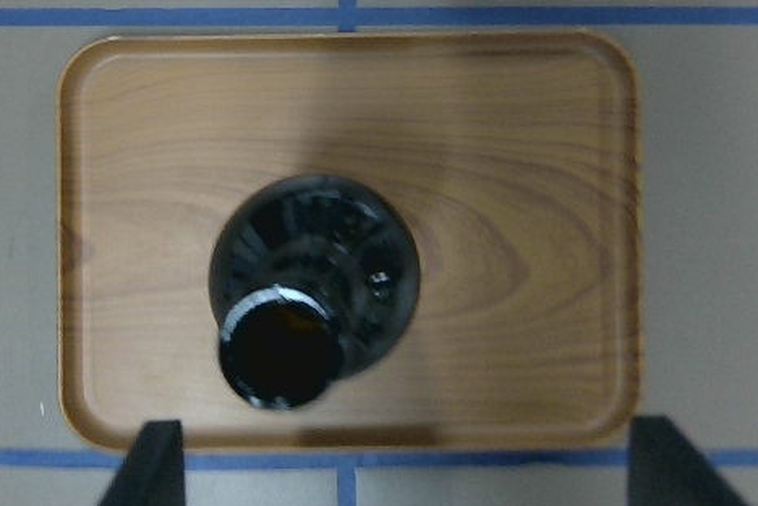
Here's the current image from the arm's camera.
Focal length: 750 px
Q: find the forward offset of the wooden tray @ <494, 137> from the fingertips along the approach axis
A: 252 millimetres
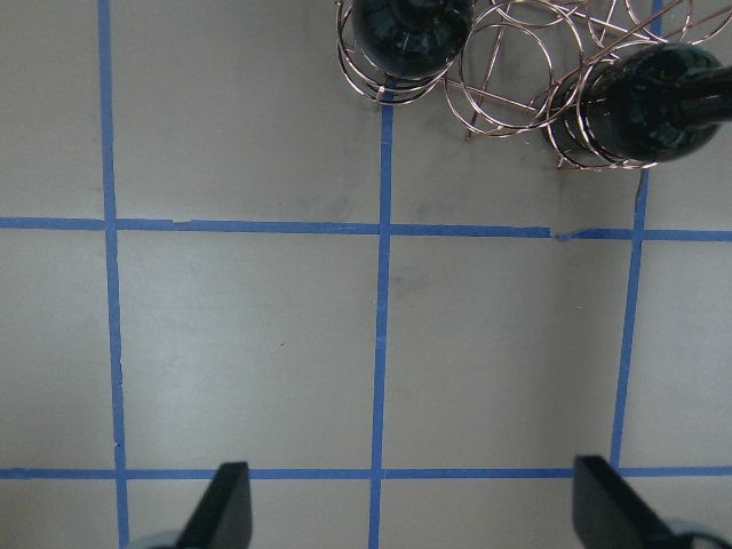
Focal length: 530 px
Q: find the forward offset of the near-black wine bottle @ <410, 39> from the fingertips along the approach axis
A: 149 millimetres
